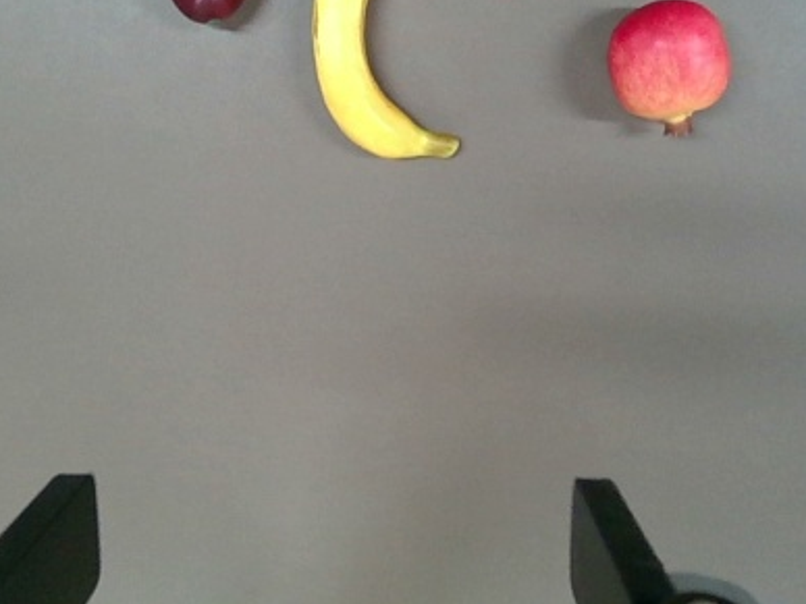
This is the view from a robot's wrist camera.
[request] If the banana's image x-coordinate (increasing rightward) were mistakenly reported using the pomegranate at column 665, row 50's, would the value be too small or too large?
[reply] Too large.
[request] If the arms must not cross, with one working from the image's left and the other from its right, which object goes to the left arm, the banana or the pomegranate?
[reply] The banana.
